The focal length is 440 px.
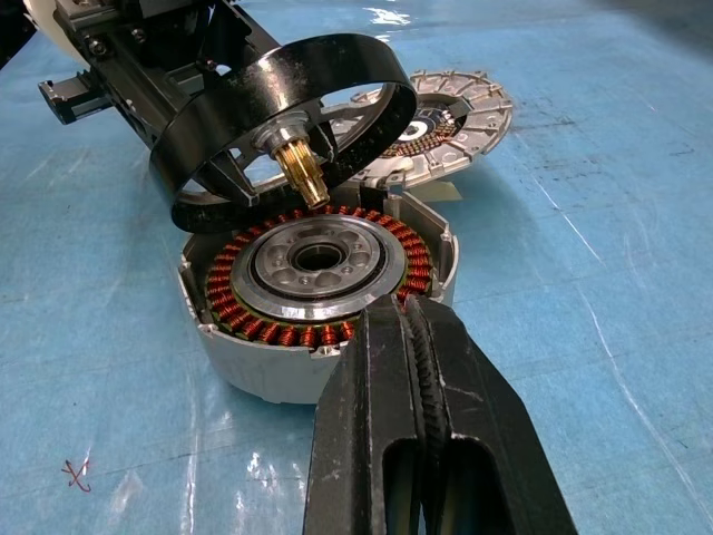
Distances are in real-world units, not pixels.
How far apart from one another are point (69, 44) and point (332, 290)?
130 mm

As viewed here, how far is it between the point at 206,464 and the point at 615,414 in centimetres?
13.4

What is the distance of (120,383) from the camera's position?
152 mm

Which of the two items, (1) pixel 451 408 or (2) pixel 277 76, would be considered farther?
(2) pixel 277 76

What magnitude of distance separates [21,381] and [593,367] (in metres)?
0.203

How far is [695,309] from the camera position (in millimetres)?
179

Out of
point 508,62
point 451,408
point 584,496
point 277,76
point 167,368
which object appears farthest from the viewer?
point 508,62

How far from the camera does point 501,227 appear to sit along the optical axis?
212 mm

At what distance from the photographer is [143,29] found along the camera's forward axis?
15.3 cm

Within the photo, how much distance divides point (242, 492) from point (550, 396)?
106 mm

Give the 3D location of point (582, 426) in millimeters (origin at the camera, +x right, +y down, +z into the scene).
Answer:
(75, 51, 144)

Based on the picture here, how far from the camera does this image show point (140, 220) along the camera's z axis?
21.3 centimetres

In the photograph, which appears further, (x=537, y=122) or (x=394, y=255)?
(x=537, y=122)

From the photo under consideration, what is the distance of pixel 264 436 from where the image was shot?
14.0cm

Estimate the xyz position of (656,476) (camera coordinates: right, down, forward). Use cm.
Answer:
(9.2, 6.2, 13.3)

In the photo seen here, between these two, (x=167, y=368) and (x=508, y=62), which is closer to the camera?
(x=167, y=368)

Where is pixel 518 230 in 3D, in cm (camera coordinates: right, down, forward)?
(8.0, -2.0, 21.1)

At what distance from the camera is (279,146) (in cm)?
13.6

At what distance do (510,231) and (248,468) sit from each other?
0.506 feet

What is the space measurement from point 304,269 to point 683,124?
288 mm

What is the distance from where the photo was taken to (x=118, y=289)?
0.598ft

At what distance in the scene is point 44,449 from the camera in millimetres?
136

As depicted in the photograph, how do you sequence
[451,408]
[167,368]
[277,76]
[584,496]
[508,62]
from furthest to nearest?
[508,62] > [167,368] > [584,496] > [277,76] > [451,408]
